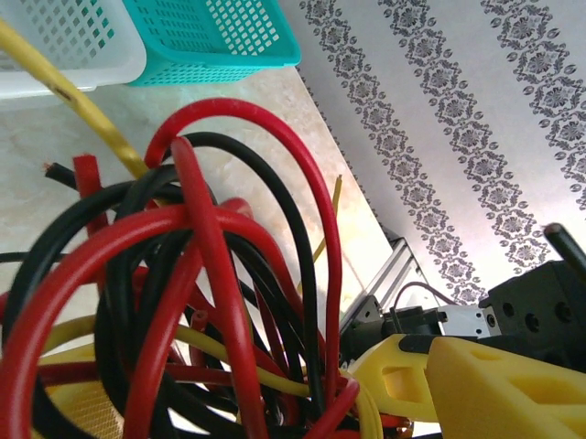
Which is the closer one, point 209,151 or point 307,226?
point 209,151

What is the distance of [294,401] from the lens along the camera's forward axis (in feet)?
0.352

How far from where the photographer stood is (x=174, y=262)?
0.075 m

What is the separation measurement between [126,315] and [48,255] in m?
0.018

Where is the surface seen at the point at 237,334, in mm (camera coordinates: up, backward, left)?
(-20, -64, 9)

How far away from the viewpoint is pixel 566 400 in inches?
2.65

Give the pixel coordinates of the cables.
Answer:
[211, 274]

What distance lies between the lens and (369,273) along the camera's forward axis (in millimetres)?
644

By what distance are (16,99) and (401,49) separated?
23.51 inches

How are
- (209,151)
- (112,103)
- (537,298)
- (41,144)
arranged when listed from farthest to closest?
(209,151) > (112,103) > (41,144) > (537,298)

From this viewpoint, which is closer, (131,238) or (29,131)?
(131,238)

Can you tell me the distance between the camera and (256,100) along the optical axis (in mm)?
579

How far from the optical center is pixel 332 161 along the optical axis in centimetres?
68.1

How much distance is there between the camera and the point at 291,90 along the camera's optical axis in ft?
2.179

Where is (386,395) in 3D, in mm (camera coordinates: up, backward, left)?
(-56, -115, -32)

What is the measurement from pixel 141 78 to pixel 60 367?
39.1 cm

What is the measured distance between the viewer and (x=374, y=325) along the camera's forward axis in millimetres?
500

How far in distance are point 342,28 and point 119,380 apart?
0.754m
